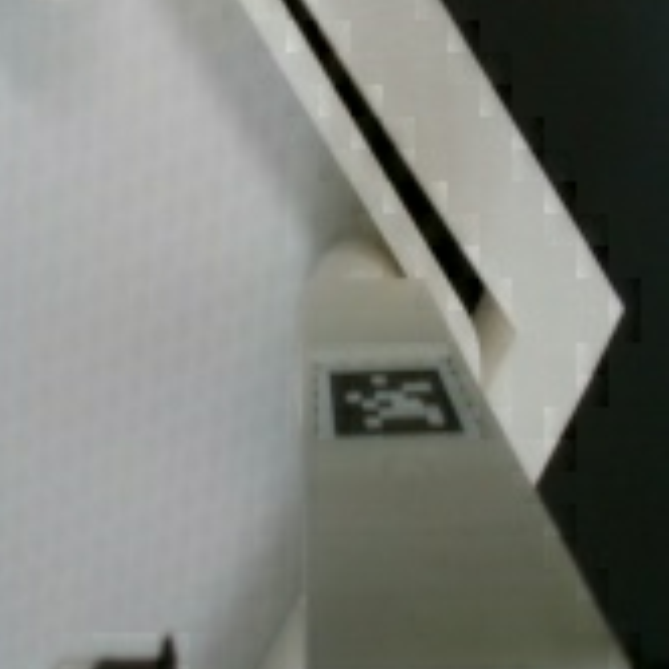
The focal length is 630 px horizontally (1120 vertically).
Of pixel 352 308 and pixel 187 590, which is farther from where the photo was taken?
pixel 187 590

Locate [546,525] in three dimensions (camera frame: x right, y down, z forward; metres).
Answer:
(0.025, 0.013, 0.073)

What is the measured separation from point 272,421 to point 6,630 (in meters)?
0.086

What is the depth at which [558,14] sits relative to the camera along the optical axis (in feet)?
0.577

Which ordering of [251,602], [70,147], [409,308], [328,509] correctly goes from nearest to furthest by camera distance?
[328,509], [409,308], [70,147], [251,602]

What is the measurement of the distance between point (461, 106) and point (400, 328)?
0.127 feet

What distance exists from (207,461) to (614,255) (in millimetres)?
124

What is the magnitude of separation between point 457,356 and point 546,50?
0.274 feet

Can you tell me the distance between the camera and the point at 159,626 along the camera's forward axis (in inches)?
7.56

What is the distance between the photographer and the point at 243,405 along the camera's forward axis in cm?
18.4

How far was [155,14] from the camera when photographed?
0.553ft

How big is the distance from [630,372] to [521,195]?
6.3 cm

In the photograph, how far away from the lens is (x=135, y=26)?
0.554ft

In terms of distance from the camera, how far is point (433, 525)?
74 mm

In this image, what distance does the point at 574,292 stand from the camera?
0.158 metres

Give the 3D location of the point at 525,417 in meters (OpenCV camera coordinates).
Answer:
(0.049, 0.012, 0.162)

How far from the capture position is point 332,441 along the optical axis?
0.092 m

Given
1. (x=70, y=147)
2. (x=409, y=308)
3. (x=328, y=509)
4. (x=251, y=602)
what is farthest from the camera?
(x=251, y=602)

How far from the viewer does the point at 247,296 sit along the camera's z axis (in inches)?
7.08

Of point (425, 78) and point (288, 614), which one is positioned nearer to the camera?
point (425, 78)

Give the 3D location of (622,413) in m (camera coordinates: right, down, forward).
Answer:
(0.088, 0.014, 0.192)

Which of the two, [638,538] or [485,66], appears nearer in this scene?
[485,66]

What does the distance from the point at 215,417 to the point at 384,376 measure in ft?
0.282
